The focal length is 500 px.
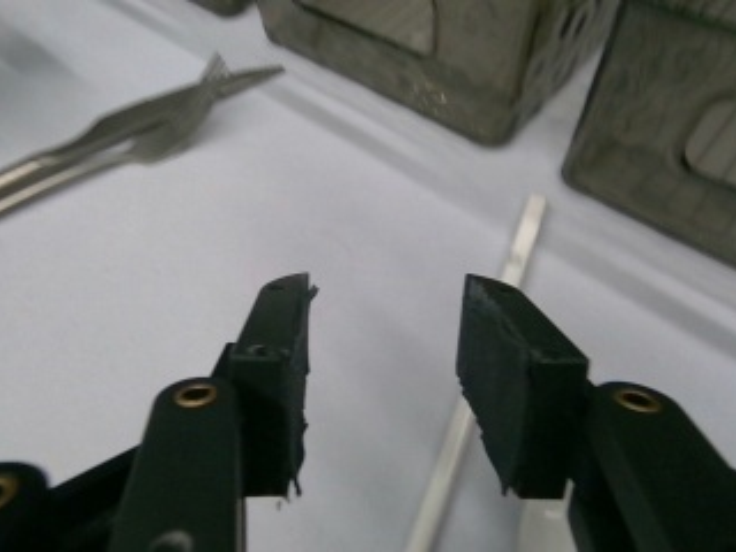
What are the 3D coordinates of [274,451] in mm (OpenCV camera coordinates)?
(-14, 25, 71)

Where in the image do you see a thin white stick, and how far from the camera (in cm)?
[463,426], 16.0 cm

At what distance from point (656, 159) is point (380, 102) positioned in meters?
0.120

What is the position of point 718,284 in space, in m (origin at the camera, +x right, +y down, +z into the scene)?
(0.120, 0.003, 0.179)

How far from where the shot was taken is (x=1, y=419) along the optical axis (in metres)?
0.171

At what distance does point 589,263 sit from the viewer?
0.186m

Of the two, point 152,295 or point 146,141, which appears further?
point 146,141

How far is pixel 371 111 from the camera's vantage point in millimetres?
235

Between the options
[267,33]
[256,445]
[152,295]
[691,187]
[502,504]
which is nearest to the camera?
[256,445]

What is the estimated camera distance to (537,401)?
0.073m

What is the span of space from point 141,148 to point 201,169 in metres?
0.035

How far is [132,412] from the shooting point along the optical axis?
0.554ft

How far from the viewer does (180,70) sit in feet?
0.868

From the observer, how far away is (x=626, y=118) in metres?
0.167

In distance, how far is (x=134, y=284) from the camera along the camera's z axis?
19.6 centimetres

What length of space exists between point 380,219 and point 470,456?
0.313ft

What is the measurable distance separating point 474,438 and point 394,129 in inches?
5.41
